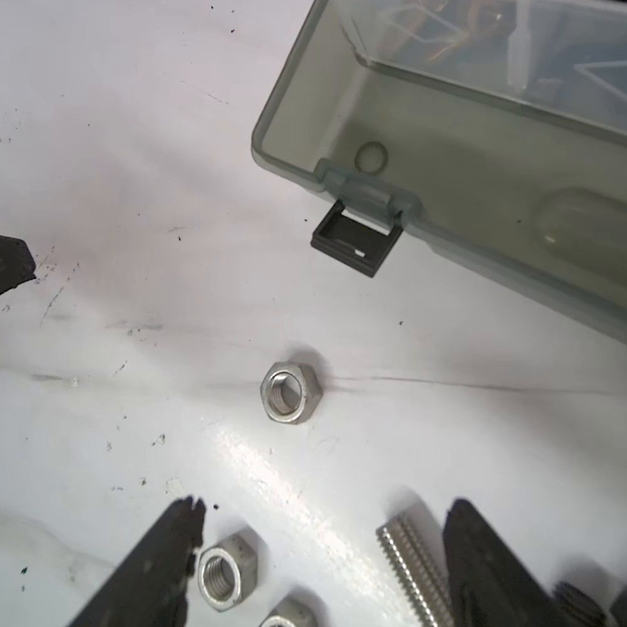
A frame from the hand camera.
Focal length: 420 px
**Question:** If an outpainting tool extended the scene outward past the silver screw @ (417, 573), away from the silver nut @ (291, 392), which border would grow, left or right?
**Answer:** right

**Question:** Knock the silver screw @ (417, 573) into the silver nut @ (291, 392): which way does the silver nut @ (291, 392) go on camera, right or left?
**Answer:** left

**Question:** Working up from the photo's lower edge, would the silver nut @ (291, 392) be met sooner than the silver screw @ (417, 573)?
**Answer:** no

